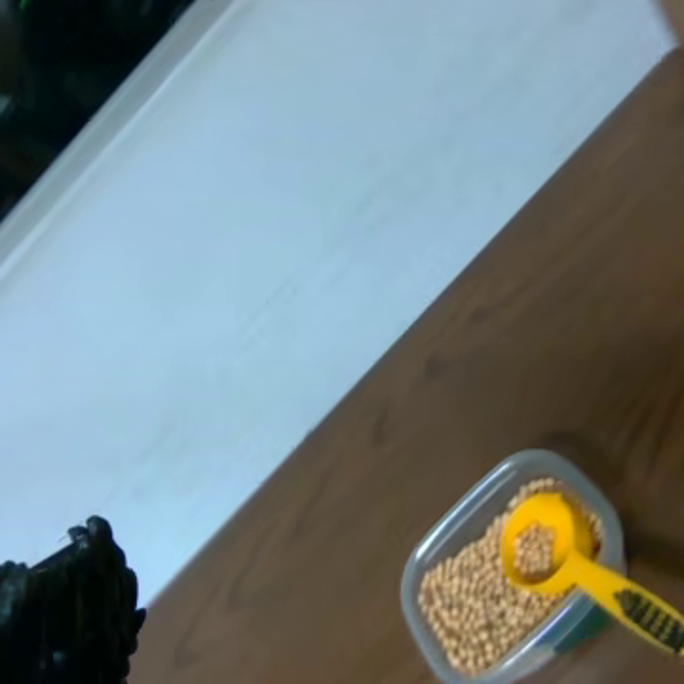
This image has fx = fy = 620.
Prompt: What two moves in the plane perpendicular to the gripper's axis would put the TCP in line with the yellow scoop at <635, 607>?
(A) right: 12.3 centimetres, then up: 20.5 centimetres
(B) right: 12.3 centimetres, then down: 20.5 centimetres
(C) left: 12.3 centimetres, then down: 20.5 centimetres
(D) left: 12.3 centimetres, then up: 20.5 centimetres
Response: B

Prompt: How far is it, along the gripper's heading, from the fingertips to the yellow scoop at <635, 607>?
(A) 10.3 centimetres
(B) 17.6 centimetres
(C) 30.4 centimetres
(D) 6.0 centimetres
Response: B

